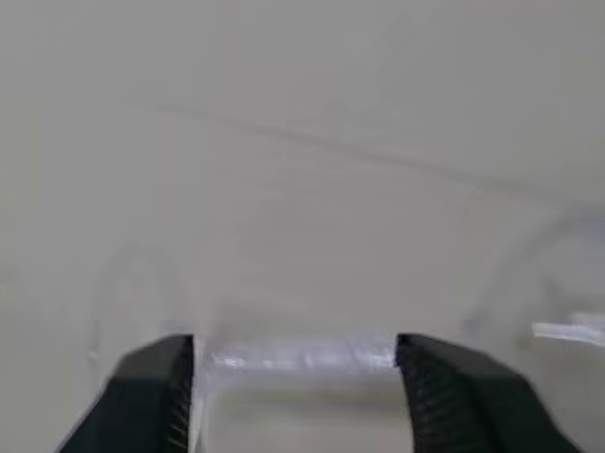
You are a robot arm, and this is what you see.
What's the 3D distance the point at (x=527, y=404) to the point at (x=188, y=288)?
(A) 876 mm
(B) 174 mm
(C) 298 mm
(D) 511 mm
(B) 174 mm
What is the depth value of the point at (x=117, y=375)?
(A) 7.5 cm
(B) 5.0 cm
(A) 7.5 cm
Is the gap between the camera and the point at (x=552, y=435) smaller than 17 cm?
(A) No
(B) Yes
(B) Yes
